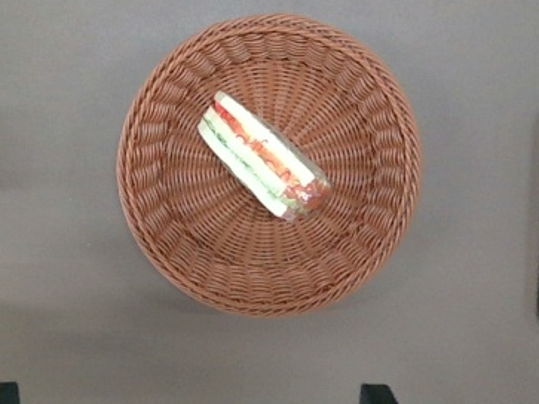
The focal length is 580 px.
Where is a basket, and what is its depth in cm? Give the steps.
Location: (162, 207)
Opposite edges: (118, 165), (419, 165)
Size in the image = 419 - 118 = 301 px
Actual size ~ 29.0 cm
Distance = focal length * actual size / size in the image = 580 * 29.0 / 301 = 55.9 cm
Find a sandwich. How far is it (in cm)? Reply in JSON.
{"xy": [265, 155], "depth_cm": 50.7}
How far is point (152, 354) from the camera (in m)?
0.648
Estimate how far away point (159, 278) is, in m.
0.632
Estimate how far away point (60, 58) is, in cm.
59.2
